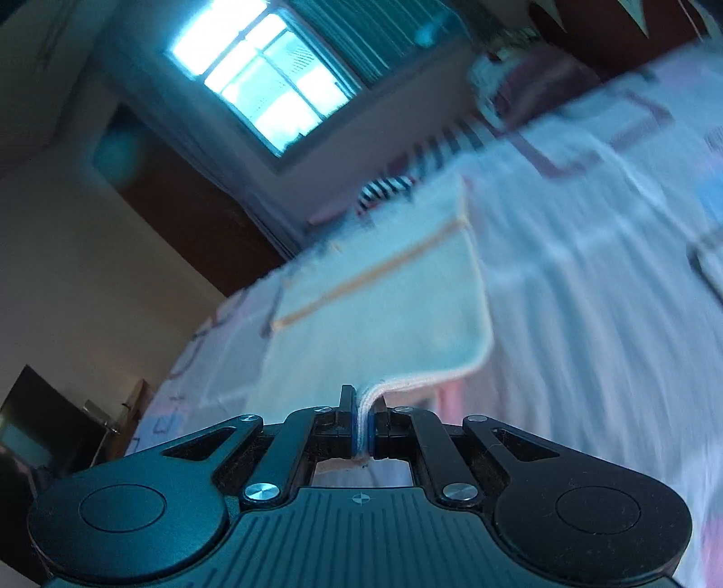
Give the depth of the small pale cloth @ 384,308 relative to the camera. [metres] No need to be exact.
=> Roughly 0.44 m
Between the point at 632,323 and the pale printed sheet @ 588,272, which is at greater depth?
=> The pale printed sheet @ 588,272
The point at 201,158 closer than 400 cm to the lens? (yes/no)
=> Yes
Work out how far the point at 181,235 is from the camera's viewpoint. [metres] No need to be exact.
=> Roughly 2.56 m
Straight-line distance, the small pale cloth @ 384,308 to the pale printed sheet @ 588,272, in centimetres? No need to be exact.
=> Roughly 26 cm
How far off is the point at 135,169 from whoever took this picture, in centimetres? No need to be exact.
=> Roughly 213 cm
